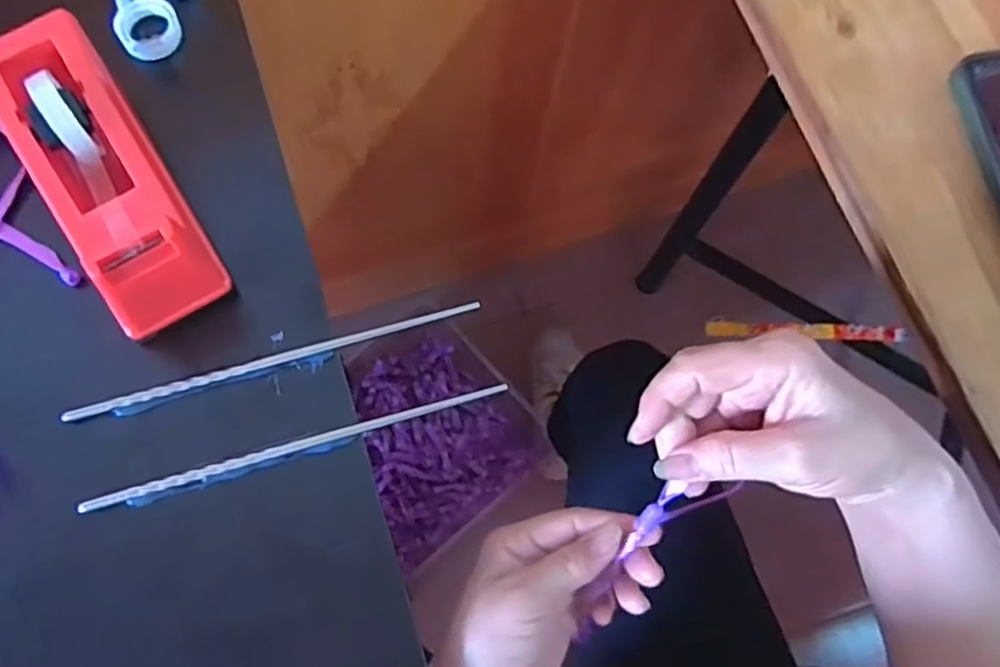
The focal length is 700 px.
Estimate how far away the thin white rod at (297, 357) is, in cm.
37.0
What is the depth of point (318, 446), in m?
0.357
